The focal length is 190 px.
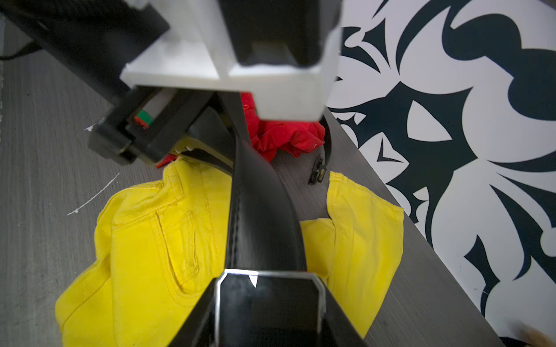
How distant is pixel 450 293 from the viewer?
41.2cm

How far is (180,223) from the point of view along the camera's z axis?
0.820ft

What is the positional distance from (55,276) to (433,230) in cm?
70.5

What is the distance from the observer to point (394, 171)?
53.4 cm

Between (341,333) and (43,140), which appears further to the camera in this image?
(43,140)

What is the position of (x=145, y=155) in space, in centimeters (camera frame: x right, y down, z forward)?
(-6.1, -0.9, 9.6)

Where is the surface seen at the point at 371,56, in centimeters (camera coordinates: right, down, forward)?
(27.9, -29.9, 52.5)

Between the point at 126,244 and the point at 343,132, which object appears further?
the point at 343,132

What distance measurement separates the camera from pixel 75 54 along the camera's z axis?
0.310ft

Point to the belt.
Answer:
(258, 210)

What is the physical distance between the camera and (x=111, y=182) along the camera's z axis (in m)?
0.294

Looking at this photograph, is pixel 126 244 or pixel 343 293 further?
pixel 343 293

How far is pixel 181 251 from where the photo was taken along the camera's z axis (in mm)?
238

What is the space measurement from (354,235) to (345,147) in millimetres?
272

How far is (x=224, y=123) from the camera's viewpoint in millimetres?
130

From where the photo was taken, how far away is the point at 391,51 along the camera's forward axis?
0.485 metres

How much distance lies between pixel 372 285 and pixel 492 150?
35.1cm

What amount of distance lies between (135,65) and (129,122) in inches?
1.02
